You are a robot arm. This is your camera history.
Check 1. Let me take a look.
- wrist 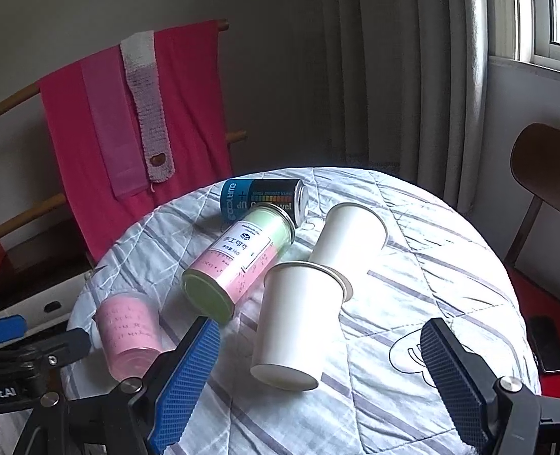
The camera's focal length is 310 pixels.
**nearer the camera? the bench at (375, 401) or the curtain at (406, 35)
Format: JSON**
{"value": "bench"}

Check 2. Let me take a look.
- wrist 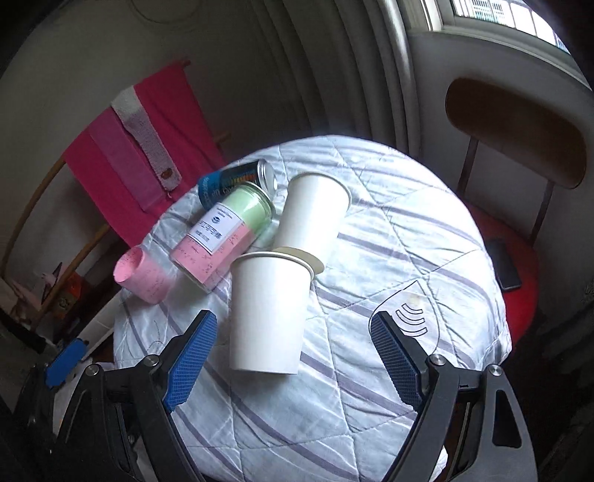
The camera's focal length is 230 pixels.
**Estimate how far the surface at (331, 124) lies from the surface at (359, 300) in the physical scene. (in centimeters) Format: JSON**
{"value_cm": 104.1}

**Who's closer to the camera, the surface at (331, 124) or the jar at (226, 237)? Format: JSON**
{"value": "jar at (226, 237)"}

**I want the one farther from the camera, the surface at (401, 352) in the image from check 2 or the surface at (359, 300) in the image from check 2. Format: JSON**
{"value": "surface at (359, 300) in the image from check 2"}

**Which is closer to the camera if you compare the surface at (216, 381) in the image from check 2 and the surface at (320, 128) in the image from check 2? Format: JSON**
{"value": "surface at (216, 381) in the image from check 2"}

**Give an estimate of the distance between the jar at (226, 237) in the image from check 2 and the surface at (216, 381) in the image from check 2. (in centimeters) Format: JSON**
{"value_cm": 15.2}

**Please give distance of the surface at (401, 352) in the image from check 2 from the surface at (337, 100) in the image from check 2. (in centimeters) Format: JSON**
{"value_cm": 105.3}

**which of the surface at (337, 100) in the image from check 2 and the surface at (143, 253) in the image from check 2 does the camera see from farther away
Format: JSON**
{"value": "surface at (337, 100) in the image from check 2"}

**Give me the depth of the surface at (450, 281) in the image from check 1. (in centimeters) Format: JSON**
{"value_cm": 29.3}

